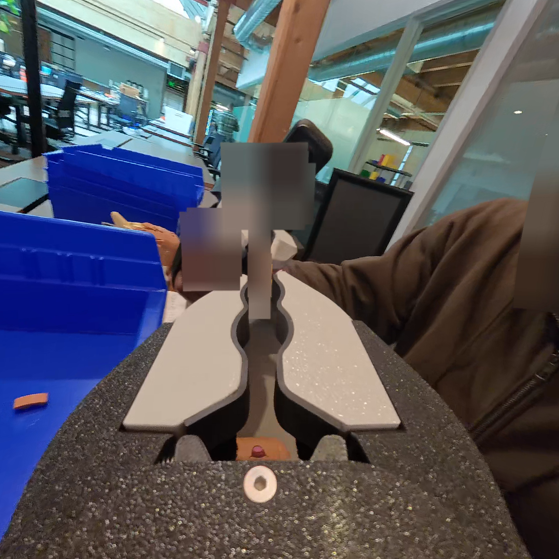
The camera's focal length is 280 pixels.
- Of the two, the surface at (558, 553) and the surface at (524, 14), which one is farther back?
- The surface at (524, 14)
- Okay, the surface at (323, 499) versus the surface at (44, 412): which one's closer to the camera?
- The surface at (323, 499)
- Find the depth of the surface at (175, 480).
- 0.047 m
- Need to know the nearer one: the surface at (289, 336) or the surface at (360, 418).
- The surface at (360, 418)
